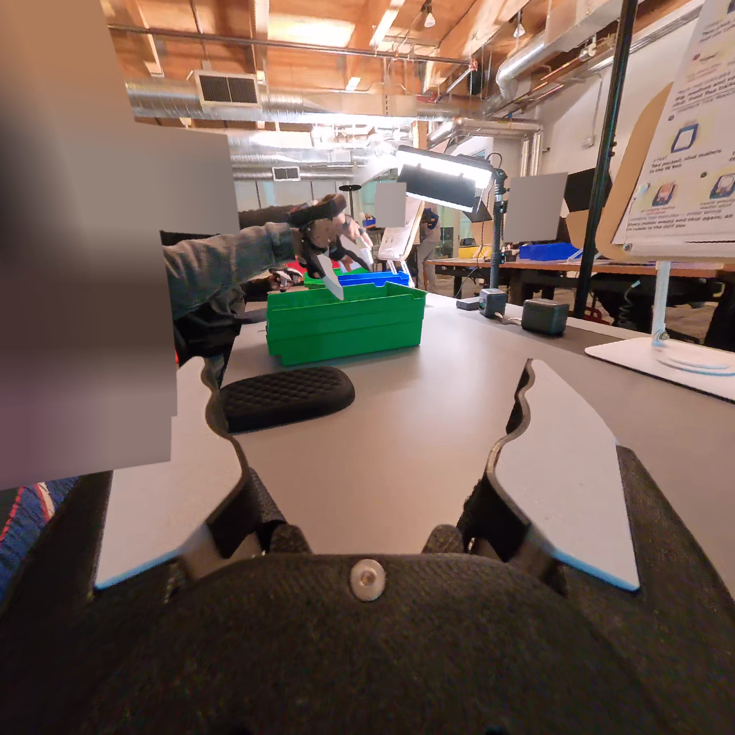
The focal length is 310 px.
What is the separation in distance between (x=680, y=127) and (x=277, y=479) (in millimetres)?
669

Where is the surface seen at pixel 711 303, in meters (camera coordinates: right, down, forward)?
(3.671, -0.681, 3.295)

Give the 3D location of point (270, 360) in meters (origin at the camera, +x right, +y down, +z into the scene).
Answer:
(-0.181, -0.014, 0.578)

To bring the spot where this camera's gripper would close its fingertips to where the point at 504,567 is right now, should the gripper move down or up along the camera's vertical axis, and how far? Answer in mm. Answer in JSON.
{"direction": "down", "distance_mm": 42}

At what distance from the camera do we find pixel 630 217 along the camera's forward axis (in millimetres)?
463

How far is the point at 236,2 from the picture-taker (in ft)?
10.733

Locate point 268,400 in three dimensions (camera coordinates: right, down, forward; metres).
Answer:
(-0.122, 0.041, 0.379)

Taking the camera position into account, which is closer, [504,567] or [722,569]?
[504,567]

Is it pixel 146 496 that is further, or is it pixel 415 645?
pixel 146 496

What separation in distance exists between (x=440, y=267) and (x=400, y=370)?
3.090 meters

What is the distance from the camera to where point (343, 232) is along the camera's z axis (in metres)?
0.615

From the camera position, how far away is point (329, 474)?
0.279 metres

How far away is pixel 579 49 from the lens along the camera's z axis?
3.539 m

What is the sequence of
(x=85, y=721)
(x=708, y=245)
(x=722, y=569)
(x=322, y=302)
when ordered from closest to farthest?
1. (x=85, y=721)
2. (x=722, y=569)
3. (x=708, y=245)
4. (x=322, y=302)

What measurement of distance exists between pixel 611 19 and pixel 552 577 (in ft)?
14.993

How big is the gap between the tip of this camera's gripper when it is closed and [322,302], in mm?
597

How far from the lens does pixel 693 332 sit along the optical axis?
8.556ft

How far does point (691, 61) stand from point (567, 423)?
2.123 feet

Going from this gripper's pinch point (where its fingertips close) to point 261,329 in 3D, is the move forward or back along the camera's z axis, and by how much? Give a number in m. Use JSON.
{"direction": "forward", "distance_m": 0.730}

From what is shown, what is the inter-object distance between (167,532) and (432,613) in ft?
0.167

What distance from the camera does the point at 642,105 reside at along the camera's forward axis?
12.302ft

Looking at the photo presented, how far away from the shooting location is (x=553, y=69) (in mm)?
3969

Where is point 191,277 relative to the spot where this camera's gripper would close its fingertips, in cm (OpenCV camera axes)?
(-29.8, -14.5, 37.8)

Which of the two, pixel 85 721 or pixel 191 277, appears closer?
pixel 85 721

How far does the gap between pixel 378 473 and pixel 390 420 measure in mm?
88

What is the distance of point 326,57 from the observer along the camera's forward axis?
412.6 centimetres

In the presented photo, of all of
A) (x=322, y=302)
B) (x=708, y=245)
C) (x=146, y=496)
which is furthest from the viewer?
(x=322, y=302)
